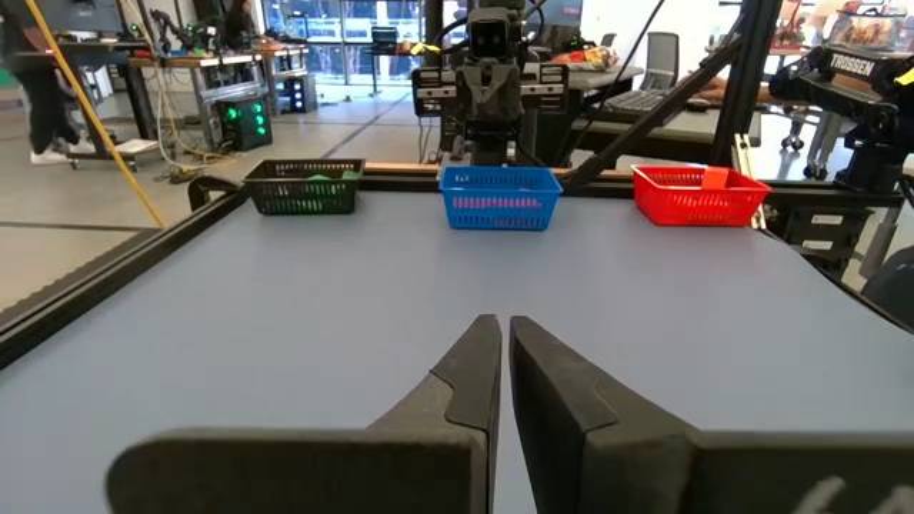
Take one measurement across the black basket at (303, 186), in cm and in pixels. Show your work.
True size ≈ 14.4 cm
Edges: (246, 187), (357, 187)
Size in pixels = 357 - 246 = 111 px
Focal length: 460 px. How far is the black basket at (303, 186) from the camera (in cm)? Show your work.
Distance = focal length × true size / size in pixels = 460 × 14.4 / 111 = 59.7 cm
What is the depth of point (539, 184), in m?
0.66
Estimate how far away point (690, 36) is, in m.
4.65
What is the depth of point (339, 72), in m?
5.40
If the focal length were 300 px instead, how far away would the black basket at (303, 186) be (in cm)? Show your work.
Distance = focal length × true size / size in pixels = 300 × 14.4 / 111 = 38.9 cm
